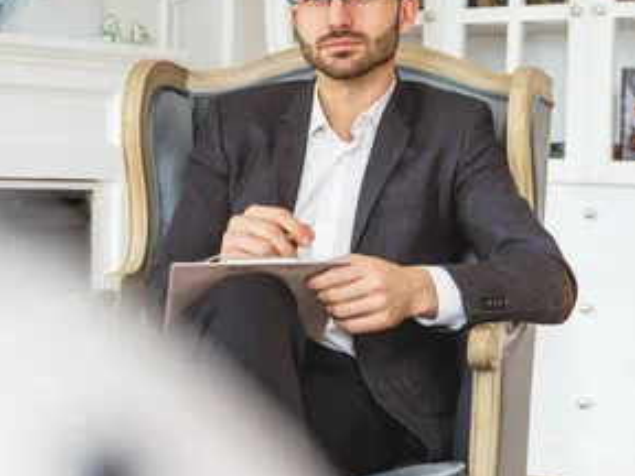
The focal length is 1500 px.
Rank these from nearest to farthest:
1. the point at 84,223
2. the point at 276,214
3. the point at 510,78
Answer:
the point at 276,214 < the point at 510,78 < the point at 84,223

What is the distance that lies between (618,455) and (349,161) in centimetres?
192

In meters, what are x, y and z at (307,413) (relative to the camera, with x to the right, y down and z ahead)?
(-0.01, 0.21, 1.79)

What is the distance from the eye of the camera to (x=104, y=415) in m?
0.40

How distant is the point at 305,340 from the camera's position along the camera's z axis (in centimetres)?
178

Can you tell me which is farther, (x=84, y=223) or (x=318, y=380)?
(x=84, y=223)

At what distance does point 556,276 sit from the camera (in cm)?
185

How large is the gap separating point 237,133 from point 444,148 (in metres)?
0.29

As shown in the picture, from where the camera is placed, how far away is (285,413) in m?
1.61

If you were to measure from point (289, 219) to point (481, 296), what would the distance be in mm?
246

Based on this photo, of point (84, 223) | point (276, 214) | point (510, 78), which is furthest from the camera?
point (84, 223)

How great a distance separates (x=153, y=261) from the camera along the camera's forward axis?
6.61 ft

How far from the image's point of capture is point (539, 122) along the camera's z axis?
209 cm

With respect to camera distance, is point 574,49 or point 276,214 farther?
point 574,49

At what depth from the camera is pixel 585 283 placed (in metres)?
3.75

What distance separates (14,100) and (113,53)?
29 centimetres

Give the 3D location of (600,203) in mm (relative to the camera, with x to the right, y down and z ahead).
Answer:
(707, -85, 3718)

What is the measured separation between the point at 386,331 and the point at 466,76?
1.58 feet

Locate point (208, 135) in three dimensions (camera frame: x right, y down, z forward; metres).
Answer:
(-0.15, -0.14, 2.08)

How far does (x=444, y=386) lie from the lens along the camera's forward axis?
73.8 inches

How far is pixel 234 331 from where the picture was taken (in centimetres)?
160

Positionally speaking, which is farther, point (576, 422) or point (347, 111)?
point (576, 422)

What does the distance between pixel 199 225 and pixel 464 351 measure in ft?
1.29
